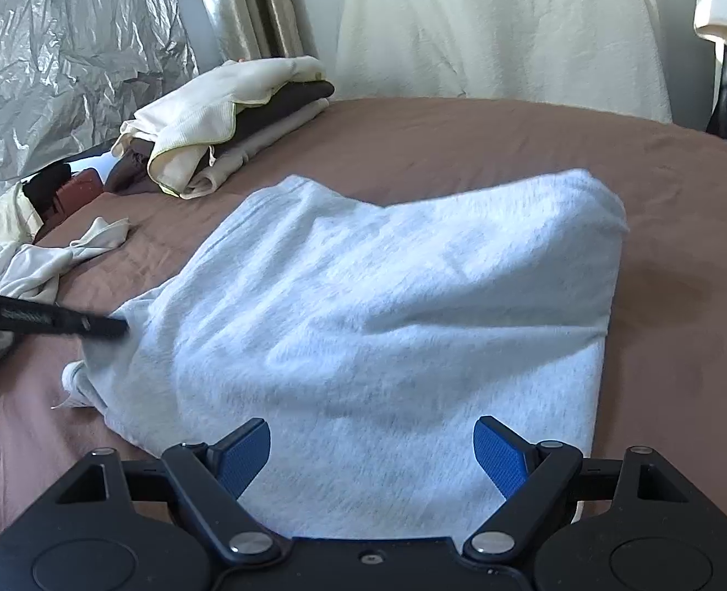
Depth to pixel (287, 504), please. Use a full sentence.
Seen from the camera, pixel (287, 504) lies at a depth of 17.2 cm.
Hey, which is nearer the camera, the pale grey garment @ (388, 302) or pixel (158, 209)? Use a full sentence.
Of the pale grey garment @ (388, 302) and pixel (158, 209), the one in front from the camera's view is the pale grey garment @ (388, 302).
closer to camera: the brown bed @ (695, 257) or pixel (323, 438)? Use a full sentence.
In the depth comparison of the brown bed @ (695, 257) and pixel (323, 438), the closer one is pixel (323, 438).
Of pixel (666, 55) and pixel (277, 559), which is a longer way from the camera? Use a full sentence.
Looking at pixel (666, 55) and pixel (277, 559), the one further back is pixel (666, 55).
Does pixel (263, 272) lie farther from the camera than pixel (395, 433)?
yes
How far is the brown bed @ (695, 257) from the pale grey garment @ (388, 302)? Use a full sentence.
In the real scene, the brown bed @ (695, 257) and the pale grey garment @ (388, 302) are separated by 27.1 cm, point to point.
